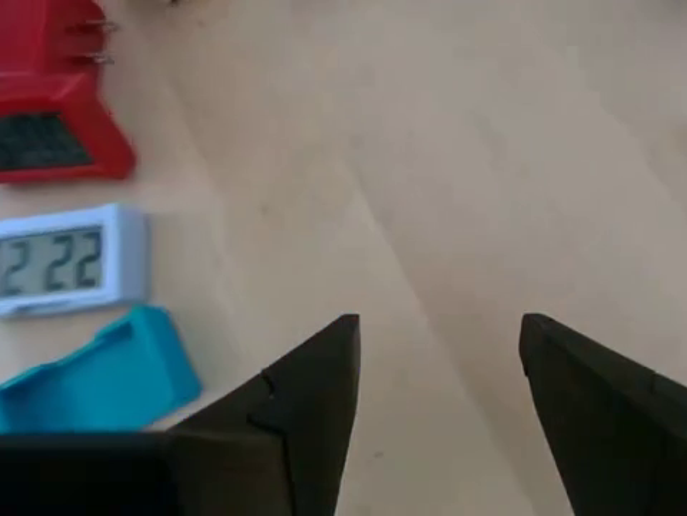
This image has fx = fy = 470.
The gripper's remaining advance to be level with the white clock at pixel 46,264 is 55 millimeters.
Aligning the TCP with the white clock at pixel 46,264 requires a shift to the left.
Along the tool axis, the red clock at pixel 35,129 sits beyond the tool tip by 69 millimeters.
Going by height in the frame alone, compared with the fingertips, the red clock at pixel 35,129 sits higher.
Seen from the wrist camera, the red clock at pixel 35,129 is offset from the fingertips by 139 millimeters to the left.
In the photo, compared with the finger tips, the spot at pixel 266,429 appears lower.
